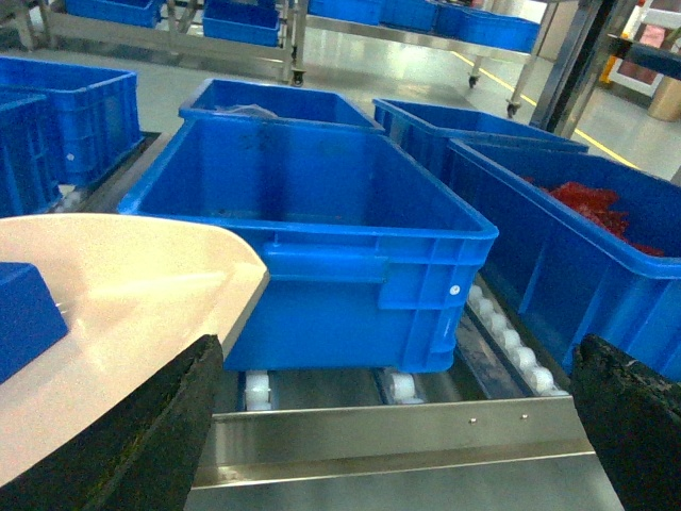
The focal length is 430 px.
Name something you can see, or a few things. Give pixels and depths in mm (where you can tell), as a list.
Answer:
- shelf rail [394,437]
- tray [129,299]: 273 mm
- large blue crate [320,235]: 335 mm
- white rollers [256,389]: 400 mm

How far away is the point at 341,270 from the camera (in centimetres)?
34.4

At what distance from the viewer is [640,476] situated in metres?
0.07

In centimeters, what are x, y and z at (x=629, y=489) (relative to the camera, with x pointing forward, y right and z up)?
(7.7, 5.2, -4.1)

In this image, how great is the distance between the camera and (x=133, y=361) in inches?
9.25

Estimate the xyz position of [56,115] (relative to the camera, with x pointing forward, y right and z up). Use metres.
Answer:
(0.689, -0.478, 0.247)

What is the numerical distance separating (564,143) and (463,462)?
71.6 centimetres

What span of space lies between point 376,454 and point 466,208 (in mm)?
261

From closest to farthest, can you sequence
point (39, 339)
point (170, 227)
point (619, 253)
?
point (39, 339) < point (170, 227) < point (619, 253)

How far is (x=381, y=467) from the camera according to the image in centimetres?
42.9

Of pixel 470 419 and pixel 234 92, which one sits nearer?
pixel 470 419

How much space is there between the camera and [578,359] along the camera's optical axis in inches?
3.67

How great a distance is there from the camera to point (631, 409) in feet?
0.26

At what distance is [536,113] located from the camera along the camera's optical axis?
1.10 metres

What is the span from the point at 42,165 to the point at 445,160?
690 millimetres

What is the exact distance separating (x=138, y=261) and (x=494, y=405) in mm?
335

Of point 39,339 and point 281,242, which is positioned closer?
point 39,339

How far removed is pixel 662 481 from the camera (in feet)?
0.23
